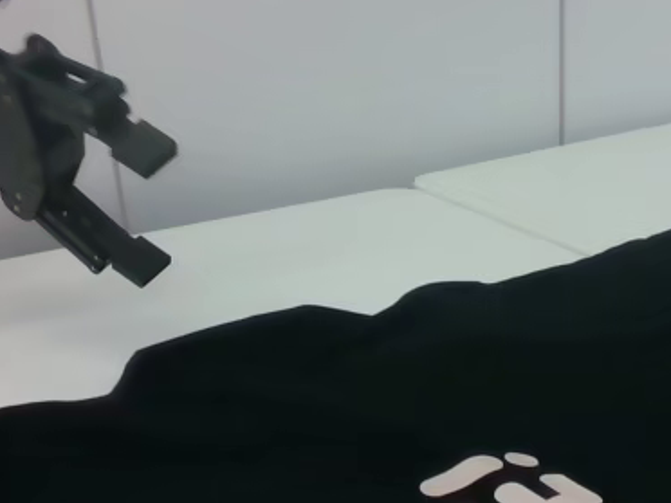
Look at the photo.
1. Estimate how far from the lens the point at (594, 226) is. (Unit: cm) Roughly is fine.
About 73 centimeters
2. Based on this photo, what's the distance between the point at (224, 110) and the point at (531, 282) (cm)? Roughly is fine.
About 32 centimeters
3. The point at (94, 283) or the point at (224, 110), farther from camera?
The point at (224, 110)
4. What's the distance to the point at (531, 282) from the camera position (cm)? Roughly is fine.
About 63 centimeters
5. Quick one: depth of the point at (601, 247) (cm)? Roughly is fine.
About 69 centimeters
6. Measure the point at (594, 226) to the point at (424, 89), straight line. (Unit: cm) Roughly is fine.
About 24 centimeters
